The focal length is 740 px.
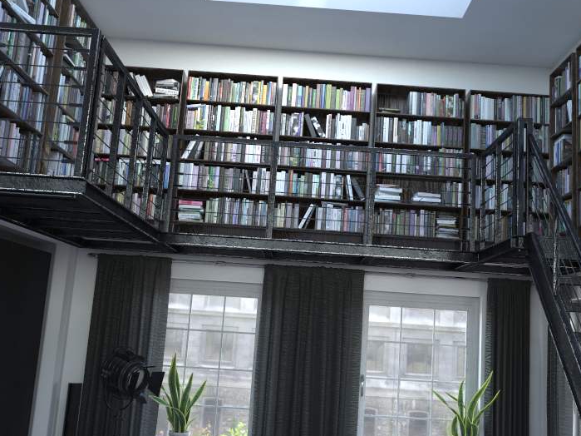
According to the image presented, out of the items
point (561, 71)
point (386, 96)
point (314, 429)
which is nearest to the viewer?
point (561, 71)

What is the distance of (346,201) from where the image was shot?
270 inches

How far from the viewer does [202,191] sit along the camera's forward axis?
6.86m

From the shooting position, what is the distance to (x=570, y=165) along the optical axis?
231 inches

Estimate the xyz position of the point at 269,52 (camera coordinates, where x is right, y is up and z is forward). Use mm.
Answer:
(-207, 1649, 7313)

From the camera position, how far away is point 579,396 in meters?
3.90

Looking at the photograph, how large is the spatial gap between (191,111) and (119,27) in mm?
1090

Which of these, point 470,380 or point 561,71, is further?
point 470,380

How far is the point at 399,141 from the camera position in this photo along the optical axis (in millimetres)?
6903

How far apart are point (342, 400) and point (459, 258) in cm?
175

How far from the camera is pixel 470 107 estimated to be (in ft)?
22.7

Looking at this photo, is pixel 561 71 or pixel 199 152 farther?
pixel 199 152

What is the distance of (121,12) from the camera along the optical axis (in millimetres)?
6715

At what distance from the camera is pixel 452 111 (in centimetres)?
693

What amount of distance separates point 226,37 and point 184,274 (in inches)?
91.1

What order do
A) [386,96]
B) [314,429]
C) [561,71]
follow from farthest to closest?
[386,96] → [314,429] → [561,71]

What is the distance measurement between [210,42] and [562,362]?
4646mm

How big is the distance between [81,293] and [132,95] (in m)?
1.91

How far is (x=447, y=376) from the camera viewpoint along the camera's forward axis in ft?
22.9

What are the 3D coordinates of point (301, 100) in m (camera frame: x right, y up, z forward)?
(0.10, 1.12, 6.96)

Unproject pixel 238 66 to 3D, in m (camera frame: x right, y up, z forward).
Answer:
(-0.51, 1.51, 7.30)

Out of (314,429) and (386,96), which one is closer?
(314,429)

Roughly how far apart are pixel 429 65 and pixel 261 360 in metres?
3.31
